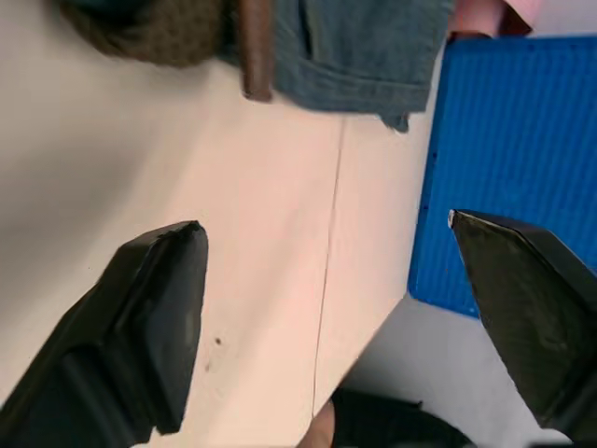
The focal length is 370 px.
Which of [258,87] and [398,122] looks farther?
[398,122]

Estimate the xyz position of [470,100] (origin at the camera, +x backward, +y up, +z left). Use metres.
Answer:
(-0.519, 0.171, -0.246)

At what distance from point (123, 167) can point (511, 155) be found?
1.732 ft

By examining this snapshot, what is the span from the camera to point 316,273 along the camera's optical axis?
290 mm

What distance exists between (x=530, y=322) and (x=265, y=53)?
10.8cm

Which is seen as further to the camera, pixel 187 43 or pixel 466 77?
pixel 466 77

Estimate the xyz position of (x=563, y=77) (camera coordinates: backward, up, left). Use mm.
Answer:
(-456, 181, -335)

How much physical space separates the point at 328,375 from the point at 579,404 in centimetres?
33.5

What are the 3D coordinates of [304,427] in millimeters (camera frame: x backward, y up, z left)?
(-338, -193, -6)

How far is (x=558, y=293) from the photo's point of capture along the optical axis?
62 millimetres

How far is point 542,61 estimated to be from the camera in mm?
466

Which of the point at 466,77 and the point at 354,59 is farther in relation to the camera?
the point at 466,77

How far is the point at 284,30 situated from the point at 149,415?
15.8 cm

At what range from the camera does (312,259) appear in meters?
0.280

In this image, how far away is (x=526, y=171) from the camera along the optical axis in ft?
1.627

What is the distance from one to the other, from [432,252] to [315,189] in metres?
0.398

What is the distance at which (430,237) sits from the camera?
1.931ft

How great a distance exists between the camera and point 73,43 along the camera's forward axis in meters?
0.096

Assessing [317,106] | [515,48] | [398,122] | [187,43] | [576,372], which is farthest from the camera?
[515,48]

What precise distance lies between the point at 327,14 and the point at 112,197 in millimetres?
145

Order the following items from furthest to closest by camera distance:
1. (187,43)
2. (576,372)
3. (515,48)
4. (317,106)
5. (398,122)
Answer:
(515,48) → (398,122) → (317,106) → (187,43) → (576,372)

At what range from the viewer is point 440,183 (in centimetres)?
56.4

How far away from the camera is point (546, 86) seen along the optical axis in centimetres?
46.8
